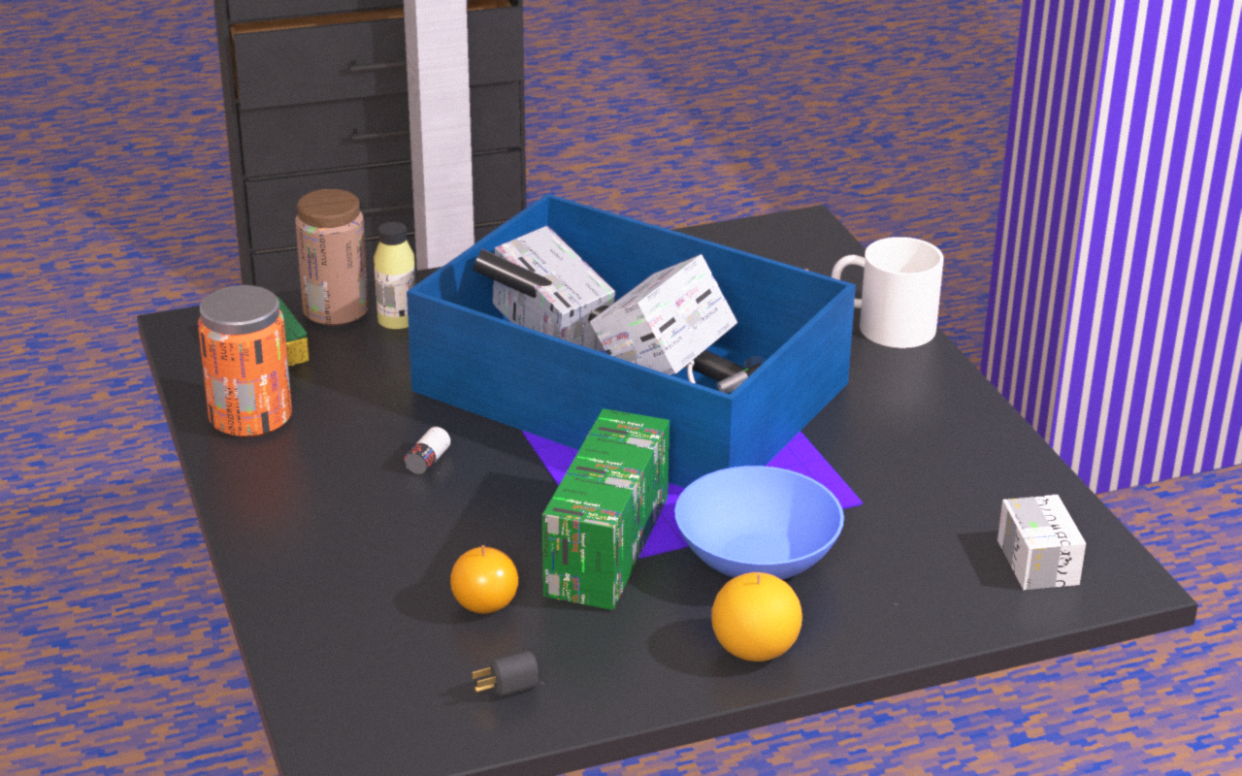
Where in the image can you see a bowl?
[759,521]

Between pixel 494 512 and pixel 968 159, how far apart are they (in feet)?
8.669

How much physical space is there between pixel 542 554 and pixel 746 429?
26.1 centimetres

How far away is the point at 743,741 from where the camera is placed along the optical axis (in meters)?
2.941

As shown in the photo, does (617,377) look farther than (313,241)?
No

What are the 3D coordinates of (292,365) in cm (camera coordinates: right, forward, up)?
(-35.1, 227.9, 2.4)

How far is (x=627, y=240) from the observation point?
2.318 m

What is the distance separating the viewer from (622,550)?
6.302 feet

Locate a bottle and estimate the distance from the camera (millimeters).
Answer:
(393, 274), 2310 millimeters

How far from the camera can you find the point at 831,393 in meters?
2.220

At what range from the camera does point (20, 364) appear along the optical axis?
3761 mm

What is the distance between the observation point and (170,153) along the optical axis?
14.681 ft

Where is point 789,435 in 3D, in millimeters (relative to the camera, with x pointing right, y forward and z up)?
(170, 2153, -48)

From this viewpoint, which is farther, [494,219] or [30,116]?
[30,116]

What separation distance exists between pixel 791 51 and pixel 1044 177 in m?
1.811

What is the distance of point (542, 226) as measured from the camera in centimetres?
235.8

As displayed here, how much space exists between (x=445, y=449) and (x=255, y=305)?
9.34 inches

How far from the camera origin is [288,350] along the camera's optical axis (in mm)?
2266

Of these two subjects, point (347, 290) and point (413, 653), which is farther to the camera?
point (347, 290)
